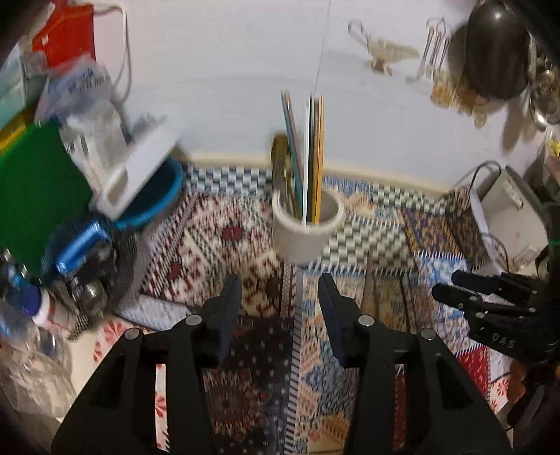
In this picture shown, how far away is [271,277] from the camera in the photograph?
30.0 centimetres

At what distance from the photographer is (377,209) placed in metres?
0.41

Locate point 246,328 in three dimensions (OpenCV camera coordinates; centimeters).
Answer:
(-4.3, 12.9, 24.9)

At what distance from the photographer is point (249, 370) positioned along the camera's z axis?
214 millimetres

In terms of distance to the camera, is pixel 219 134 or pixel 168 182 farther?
pixel 219 134

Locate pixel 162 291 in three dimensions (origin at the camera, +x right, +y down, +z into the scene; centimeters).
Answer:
(-16.9, 9.3, 26.3)

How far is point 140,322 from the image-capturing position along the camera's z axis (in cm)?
22.8

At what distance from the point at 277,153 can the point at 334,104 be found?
6.36 inches

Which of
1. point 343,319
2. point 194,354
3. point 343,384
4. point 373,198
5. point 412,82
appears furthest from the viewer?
point 373,198

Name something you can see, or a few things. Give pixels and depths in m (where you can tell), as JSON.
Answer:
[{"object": "gold spoon", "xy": [280, 154], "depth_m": 0.262}, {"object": "green box", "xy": [35, 174]}, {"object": "white wall", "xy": [228, 87], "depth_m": 0.296}, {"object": "white lid", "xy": [139, 174], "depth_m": 0.220}, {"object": "cable", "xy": [500, 167]}, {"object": "white cup", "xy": [307, 230], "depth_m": 0.244}]

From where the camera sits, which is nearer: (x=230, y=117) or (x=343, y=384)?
(x=343, y=384)

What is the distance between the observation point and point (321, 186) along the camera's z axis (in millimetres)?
290

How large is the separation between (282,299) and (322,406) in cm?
15.7

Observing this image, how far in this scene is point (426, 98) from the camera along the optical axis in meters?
0.28

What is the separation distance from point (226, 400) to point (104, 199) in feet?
0.95

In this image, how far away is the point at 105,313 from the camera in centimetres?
21.6

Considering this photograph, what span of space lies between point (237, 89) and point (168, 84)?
129 millimetres

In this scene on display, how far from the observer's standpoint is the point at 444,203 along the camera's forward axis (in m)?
0.42
